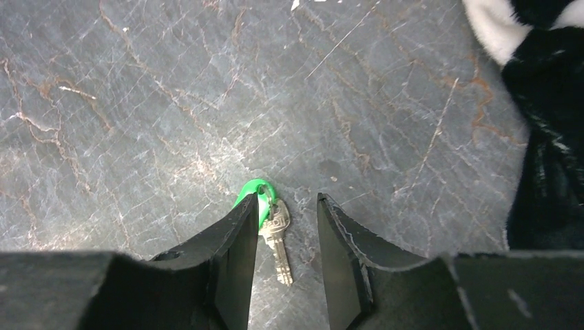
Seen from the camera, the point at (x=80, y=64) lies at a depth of twenty-two centimetres.
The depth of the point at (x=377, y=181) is eighteen centimetres.
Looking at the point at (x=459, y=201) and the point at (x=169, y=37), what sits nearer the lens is the point at (x=459, y=201).
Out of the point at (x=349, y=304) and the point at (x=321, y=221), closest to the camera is the point at (x=349, y=304).
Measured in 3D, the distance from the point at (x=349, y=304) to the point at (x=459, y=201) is thirteen centimetres.
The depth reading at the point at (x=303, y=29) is twenty centimetres.
